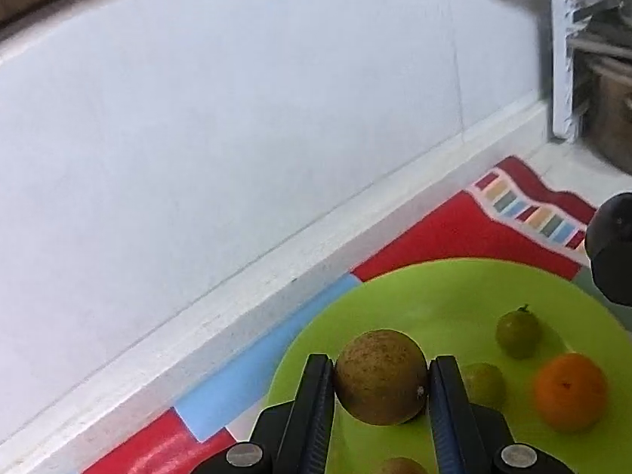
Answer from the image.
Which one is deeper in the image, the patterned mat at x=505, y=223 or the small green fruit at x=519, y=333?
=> The patterned mat
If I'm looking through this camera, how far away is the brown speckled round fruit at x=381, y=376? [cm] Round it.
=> About 11 cm
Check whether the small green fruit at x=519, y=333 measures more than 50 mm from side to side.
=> No
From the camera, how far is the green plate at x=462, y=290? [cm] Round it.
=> About 31 cm
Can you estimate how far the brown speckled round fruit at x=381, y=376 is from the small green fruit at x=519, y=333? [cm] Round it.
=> About 17 cm
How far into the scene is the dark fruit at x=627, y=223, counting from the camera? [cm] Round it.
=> About 12 cm
